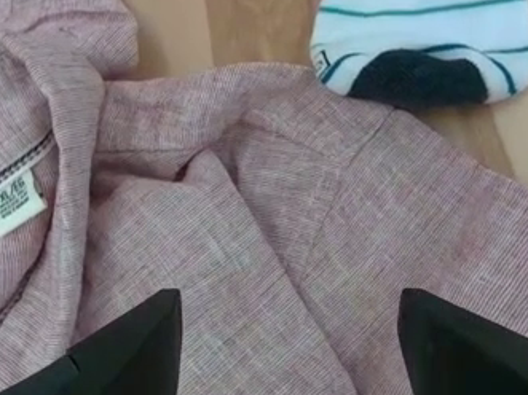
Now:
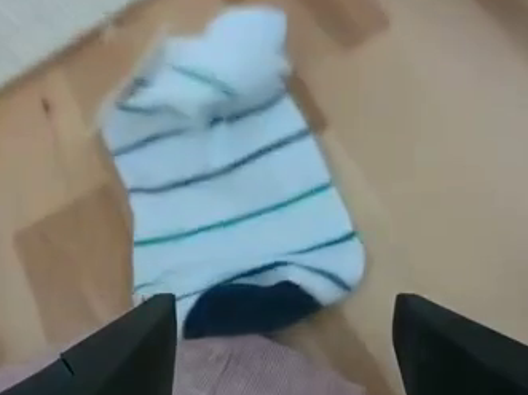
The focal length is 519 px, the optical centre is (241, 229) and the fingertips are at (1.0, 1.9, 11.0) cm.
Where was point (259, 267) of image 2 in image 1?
[437, 46]
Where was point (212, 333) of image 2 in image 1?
[376, 94]
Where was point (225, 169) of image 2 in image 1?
out of view
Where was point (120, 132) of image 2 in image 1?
out of view
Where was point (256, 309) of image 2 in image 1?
[422, 79]
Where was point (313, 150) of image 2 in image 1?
out of view
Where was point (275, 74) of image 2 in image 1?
out of view
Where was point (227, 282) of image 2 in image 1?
[404, 50]
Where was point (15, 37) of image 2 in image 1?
out of view
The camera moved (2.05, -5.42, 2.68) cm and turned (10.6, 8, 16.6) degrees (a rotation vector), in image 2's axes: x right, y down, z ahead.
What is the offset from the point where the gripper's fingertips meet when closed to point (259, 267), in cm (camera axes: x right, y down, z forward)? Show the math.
In image 1: (437, 46)
Lens distortion: small
Corrected for the turn = (437, 46) rotated by (-10.6, -8, -16.6) degrees = (309, 118)
Shift in y = 118 - 267 = -149 px
Pixels from centre = 118 - 229 = -111 px
Depth = (focal length * move down - pixels from centre * move ahead) / shift = (519 * (-5.42) - (-111) * 2.68) / (-149) = (-2812.98 - (-297.48)) / (-149) = -2515.5 / (-149) = 16.9 cm
Right of the camera = (x - centre x) * depth / focal length = (259 - 241) * 16.9 / 519 = 0.6 cm
Down from the camera = (y - centre y) * depth / focal length = (267 - 229) * 16.9 / 519 = 1.2 cm
Offset = (right, down, depth) - fingertips = (0.6, 1.2, 16.9) - (1.0, 1.9, 11.0) = (-0.4, -0.7, 5.9) cm
Between the fingers? no
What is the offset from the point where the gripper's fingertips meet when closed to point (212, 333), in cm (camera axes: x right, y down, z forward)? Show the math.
In image 1: (376, 94)
Lens distortion: small
Corrected for the turn = (376, 94) rotated by (-10.6, -8, -16.6) degrees = (270, 173)
Shift in y = 173 - 333 = -160 px
Pixels from centre = 173 - 229 = -56 px
Depth = (focal length * move down - pixels from centre * move ahead) / shift = (519 * (-5.42) - (-56) * 2.68) / (-160) = (-2812.98 - (-150.08)) / (-160) = -2662.9 / (-160) = 16.6 cm
Right of the camera = (x - centre x) * depth / focal length = (212 - 241) * 16.6 / 519 = -0.9 cm
Down from the camera = (y - centre y) * depth / focal length = (333 - 229) * 16.6 / 519 = 3.3 cm
Offset = (right, down, depth) - fingertips = (-0.9, 3.3, 16.6) - (1.0, 1.9, 11.0) = (-1.9, 1.4, 5.6) cm
Between the fingers? no
